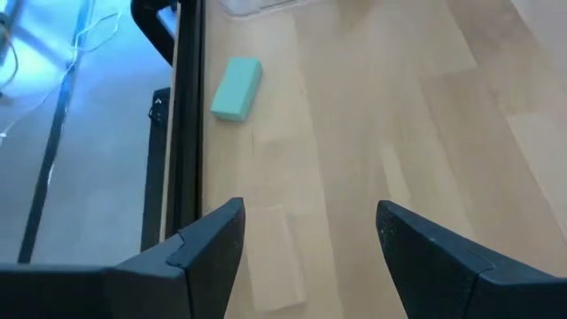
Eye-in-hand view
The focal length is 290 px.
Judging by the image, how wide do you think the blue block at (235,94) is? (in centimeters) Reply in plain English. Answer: Edge to edge, the blue block at (235,94) spans 3.1 cm.
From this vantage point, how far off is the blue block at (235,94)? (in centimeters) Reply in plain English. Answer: In camera coordinates, the blue block at (235,94) has a depth of 25.0 cm.
